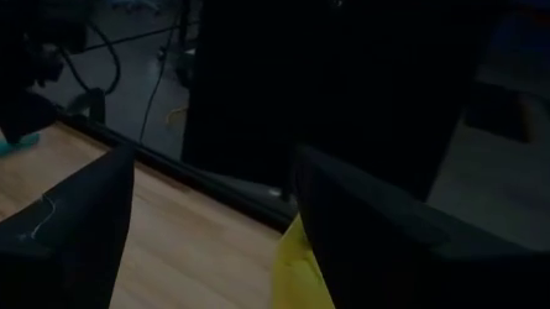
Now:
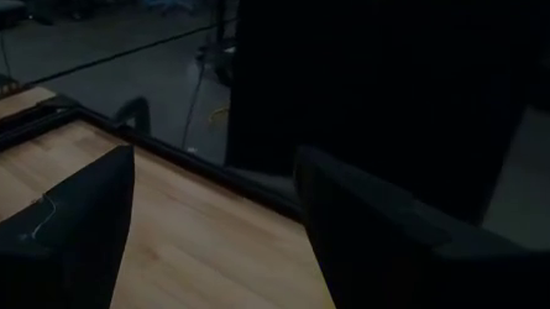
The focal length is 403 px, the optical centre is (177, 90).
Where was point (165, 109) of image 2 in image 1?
[123, 107]
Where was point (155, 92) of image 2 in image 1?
[113, 88]
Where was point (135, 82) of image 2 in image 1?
[94, 78]
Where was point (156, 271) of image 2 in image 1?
hidden
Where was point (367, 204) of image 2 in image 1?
on the gripper
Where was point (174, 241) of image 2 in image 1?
hidden
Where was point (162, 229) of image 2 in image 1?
hidden
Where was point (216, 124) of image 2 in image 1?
[174, 124]
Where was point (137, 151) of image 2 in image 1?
[91, 141]
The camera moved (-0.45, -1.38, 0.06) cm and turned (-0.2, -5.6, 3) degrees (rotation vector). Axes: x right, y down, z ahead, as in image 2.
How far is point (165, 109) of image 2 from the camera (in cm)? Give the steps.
In image 1: (123, 107)
Lens distortion: small
Without the rotation = (123, 107) rotated by (0.2, 5.6, -3) degrees = (164, 107)
Disparity in y = 107 - 109 = -2 px, too small to triangulate
Depth by eye: about 256.3 cm
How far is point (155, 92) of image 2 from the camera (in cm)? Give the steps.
In image 1: (113, 88)
Lens distortion: small
Without the rotation = (113, 88) rotated by (0.2, 5.6, -3) degrees = (153, 89)
Disparity in y = 89 - 92 = -3 px, too small to triangulate
Depth by eye: about 280.1 cm
